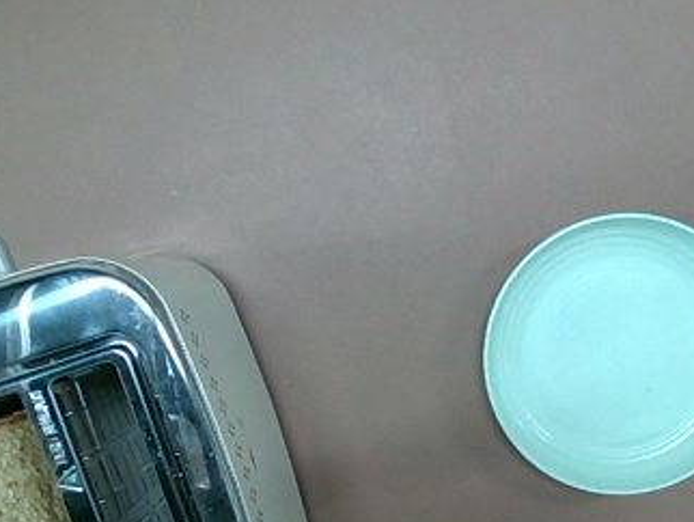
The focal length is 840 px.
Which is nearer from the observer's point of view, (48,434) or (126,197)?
(48,434)

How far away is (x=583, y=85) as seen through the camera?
590mm

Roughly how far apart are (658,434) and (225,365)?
315 mm

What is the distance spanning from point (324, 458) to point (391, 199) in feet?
0.635

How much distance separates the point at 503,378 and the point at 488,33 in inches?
9.49

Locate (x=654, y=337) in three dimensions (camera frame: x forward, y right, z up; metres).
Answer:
(0.583, 0.220, -0.055)

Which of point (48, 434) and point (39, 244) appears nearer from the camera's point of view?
point (48, 434)

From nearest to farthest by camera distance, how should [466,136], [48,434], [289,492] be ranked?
[48,434], [289,492], [466,136]

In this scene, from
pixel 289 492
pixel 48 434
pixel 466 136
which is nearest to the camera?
pixel 48 434

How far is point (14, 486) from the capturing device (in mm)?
427

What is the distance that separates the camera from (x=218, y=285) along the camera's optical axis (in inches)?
22.94

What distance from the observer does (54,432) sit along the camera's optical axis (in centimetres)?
43.0

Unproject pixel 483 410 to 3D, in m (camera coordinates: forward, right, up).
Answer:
(0.597, 0.100, -0.109)

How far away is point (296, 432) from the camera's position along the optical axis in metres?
0.605

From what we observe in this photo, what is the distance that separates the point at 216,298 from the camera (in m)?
0.556

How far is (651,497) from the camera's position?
23.19 inches

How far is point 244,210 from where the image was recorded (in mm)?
606

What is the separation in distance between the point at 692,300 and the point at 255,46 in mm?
356

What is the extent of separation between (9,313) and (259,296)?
0.678ft

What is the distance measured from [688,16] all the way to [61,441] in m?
0.490

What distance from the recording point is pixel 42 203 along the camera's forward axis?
615 mm

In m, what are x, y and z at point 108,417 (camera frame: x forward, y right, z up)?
(0.445, -0.125, -0.083)
